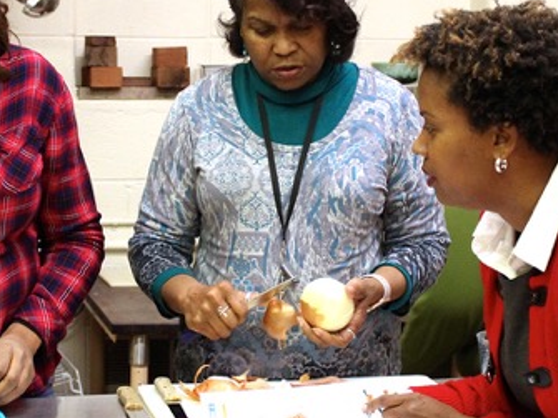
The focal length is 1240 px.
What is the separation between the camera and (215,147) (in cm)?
217

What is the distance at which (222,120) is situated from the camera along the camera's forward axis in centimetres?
219

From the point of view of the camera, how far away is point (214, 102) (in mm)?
2211

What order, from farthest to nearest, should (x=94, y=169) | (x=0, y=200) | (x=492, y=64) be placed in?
(x=94, y=169) → (x=0, y=200) → (x=492, y=64)

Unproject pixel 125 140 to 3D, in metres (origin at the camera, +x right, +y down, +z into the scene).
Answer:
(-0.48, -0.21, 3.91)

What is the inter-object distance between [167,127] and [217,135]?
102 mm

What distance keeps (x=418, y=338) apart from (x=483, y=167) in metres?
1.60

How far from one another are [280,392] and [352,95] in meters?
0.56

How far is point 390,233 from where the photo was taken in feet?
7.39

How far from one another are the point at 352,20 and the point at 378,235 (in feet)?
1.26

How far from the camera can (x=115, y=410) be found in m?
2.03

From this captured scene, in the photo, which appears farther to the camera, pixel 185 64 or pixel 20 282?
pixel 185 64

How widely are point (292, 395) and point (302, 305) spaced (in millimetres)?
147

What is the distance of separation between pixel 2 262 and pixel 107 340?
1775mm

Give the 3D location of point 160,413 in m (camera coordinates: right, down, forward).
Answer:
(-0.19, 0.32, 1.95)

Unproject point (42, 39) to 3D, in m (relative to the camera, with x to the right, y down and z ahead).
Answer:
(-0.72, -0.52, 3.84)

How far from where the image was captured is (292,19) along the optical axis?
6.94 feet

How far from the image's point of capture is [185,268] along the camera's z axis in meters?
2.18

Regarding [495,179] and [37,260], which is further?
[37,260]

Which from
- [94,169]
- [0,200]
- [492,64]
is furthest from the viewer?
[94,169]

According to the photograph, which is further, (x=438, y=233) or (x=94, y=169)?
(x=94, y=169)

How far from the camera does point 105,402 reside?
2090 millimetres

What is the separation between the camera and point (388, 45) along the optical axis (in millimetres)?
4133
